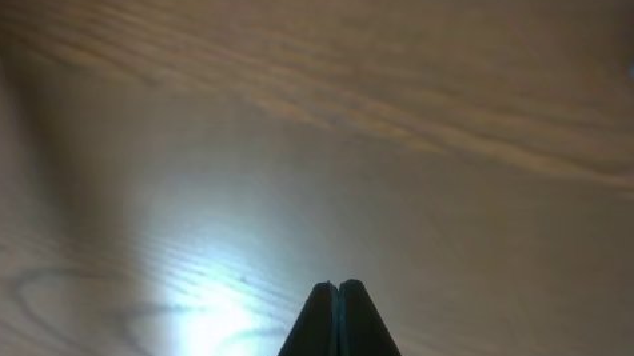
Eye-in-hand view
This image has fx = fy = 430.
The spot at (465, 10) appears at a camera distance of 356mm.
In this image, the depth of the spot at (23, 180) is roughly 423mm.
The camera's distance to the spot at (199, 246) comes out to 402mm.
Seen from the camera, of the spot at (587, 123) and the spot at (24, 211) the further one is the spot at (24, 211).
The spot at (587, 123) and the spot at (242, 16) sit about 311mm from each other.
